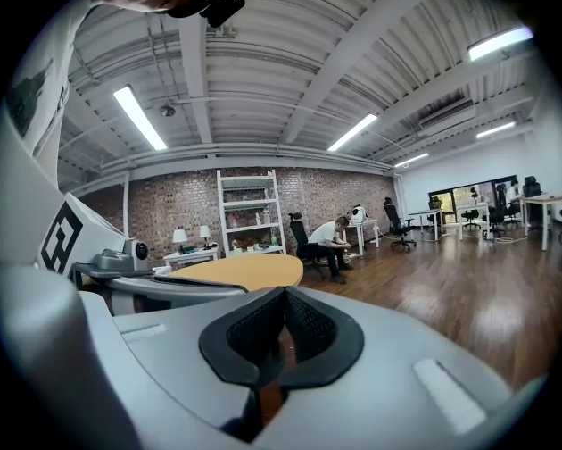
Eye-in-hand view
Prompt: What's the range from the camera to the brick wall at x=167, y=210?
Response: around 2.24 m

Prompt: Say the depth of pixel x=202, y=170.
Response: around 2.50 m

Prompt: depth from camera for pixel x=233, y=203
Response: around 2.05 m

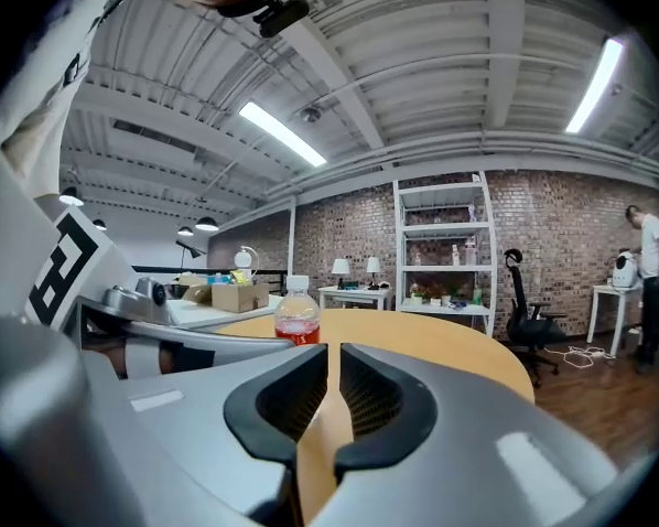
Prompt: What's the range from the camera to the bottle at x=295, y=316?
Response: around 0.21 m

Prompt: Say the depth of pixel x=256, y=195.
Response: around 4.03 m

Prompt: depth from camera for pixel x=390, y=346
Response: around 0.47 m

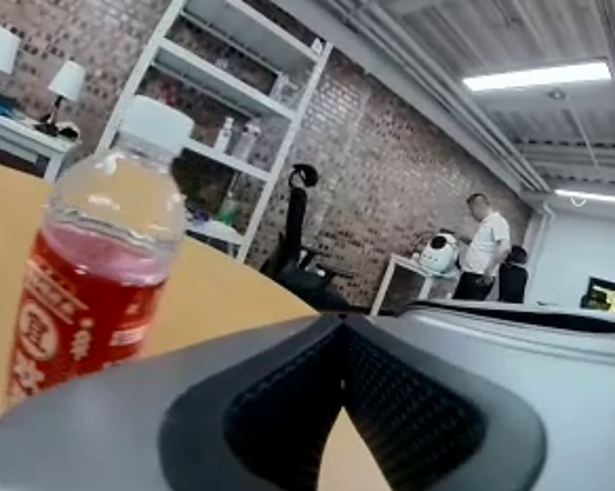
Prompt: What's the range from the camera to pixel x=502, y=127?
Response: around 3.88 m

Prompt: Say the depth of pixel x=546, y=287.
Response: around 4.66 m

Prompt: depth from camera for pixel x=348, y=55
Response: around 2.58 m

